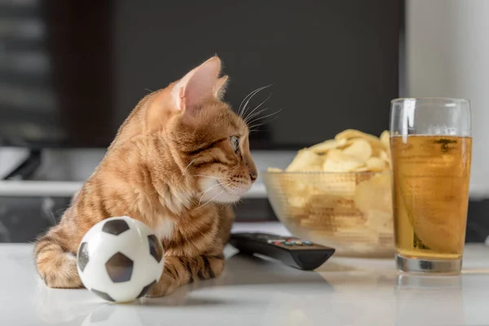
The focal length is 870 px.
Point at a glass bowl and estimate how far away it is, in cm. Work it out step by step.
Pixel: (337, 209)
Edge pixels: (266, 187), (392, 226)
Size in the image = sqrt((392 - 266)^2 + (226 - 187)^2) = 132 px
Actual size ≈ 13.8 cm
Depth = focal length * actual size / size in the image = 870 * 13.8 / 132 = 91.0 cm
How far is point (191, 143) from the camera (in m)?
0.771
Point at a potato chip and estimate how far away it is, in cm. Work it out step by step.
Pixel: (340, 162)
Edge pixels: (324, 160), (363, 165)
Size in the image = sqrt((363 - 324)^2 + (165 - 160)^2) = 39 px
Actual size ≈ 4.2 cm
Depth = focal length * actual size / size in the image = 870 * 4.2 / 39 = 93.7 cm
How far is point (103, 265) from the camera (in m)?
0.671
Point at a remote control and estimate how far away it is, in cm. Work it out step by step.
Pixel: (283, 248)
Edge pixels: (230, 239), (328, 257)
Size in the image = sqrt((328 - 230)^2 + (257 - 239)^2) = 100 px
Actual size ≈ 9.8 cm
Depth = focal length * actual size / size in the image = 870 * 9.8 / 100 = 85.3 cm
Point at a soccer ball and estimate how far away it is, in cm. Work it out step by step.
Pixel: (120, 259)
Edge pixels: (77, 265), (162, 253)
Size in the image = sqrt((162 - 77)^2 + (265 - 253)^2) = 86 px
Actual size ≈ 6.7 cm
Depth = focal length * actual size / size in the image = 870 * 6.7 / 86 = 67.8 cm
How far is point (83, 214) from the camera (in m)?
0.783
